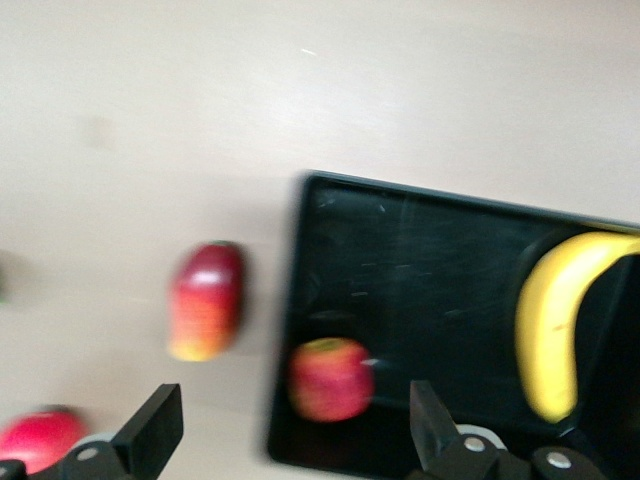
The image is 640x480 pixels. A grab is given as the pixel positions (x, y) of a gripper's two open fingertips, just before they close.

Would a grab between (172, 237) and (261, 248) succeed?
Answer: No

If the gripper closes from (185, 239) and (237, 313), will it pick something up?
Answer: No

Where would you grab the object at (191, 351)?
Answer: [[164, 294], [256, 312]]

